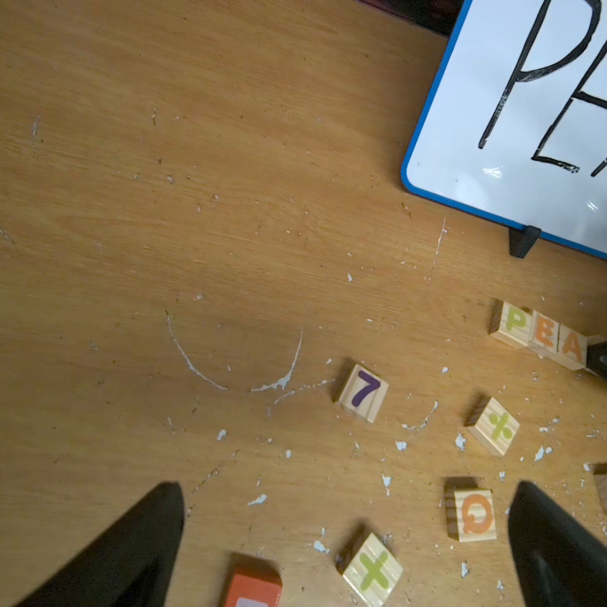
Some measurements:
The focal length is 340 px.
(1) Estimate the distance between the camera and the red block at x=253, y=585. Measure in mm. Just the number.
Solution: 193
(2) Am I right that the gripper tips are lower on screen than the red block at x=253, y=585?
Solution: no
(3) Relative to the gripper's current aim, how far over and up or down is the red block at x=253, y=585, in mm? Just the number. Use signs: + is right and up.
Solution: (-46, -133)
